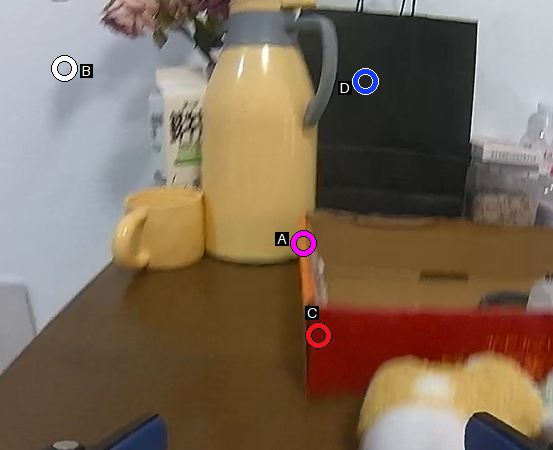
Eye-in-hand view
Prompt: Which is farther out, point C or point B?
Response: point B

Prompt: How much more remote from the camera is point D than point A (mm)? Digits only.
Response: 244

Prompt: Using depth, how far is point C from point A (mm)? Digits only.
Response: 121

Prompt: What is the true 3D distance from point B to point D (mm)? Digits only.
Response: 533

